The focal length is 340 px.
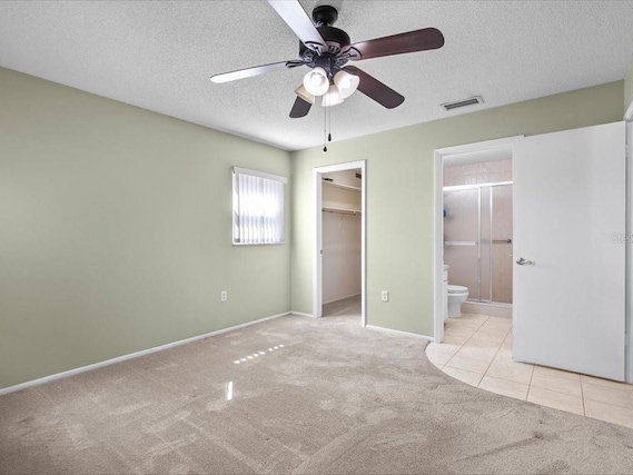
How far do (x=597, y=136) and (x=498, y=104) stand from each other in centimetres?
87

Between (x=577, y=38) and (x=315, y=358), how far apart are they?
313cm

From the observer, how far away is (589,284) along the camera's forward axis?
9.21ft

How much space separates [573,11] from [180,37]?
7.66 ft

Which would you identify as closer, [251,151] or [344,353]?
[344,353]

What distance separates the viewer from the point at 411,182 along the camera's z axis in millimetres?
3918

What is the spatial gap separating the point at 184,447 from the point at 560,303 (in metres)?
3.09

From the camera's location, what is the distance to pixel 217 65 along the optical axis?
249 cm

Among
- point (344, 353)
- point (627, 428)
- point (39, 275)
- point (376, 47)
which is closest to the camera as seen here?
point (376, 47)

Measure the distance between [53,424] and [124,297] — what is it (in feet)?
4.18

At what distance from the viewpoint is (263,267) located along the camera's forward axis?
4.63 metres

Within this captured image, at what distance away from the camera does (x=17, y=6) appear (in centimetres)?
183

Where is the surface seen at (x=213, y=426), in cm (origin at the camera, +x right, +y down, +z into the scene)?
(-64, 116, 205)

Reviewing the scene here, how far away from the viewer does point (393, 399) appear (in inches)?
94.0

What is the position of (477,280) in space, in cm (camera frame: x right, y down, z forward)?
(259, 70, 546)

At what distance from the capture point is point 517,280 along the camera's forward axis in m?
3.14

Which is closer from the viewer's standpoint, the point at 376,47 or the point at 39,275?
the point at 376,47

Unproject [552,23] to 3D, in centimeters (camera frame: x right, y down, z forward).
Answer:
(141, -128, 204)

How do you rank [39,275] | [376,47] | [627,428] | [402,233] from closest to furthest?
[376,47], [627,428], [39,275], [402,233]

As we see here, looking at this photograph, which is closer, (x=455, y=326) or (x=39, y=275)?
(x=39, y=275)

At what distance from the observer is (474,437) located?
1.95 m

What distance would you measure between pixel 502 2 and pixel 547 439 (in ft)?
8.05

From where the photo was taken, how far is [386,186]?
4112mm
